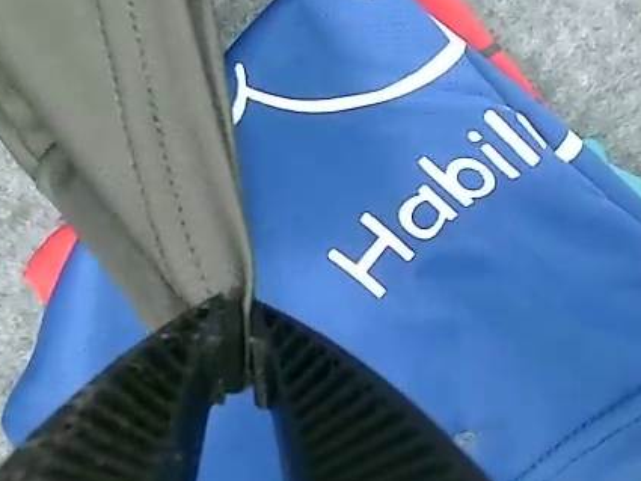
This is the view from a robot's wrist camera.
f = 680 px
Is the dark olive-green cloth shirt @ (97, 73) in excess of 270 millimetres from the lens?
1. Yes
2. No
2
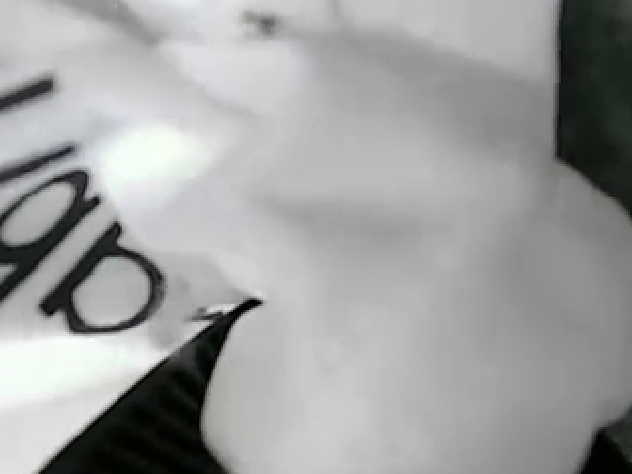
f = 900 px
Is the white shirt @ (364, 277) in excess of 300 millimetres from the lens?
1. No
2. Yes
1
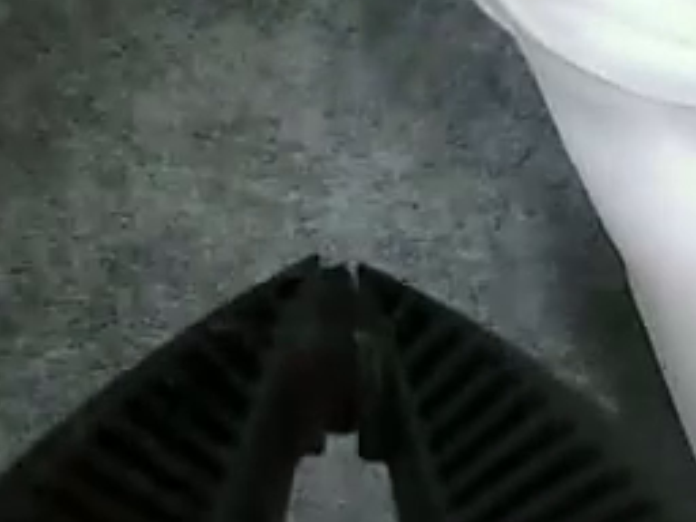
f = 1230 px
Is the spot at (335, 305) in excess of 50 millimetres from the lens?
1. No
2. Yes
2
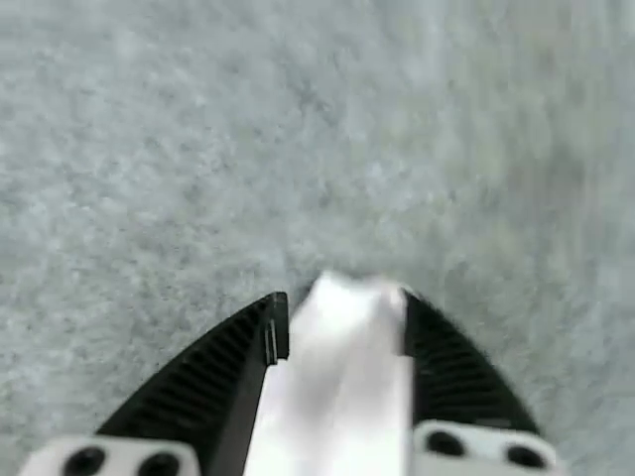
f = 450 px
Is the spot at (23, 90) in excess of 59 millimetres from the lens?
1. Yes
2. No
1
